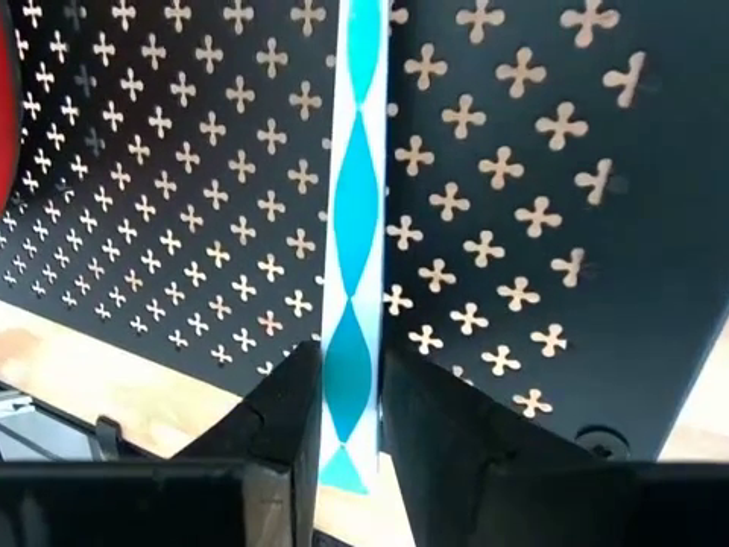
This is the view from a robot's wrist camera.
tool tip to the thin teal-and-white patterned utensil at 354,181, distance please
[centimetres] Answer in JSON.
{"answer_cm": 4.0}
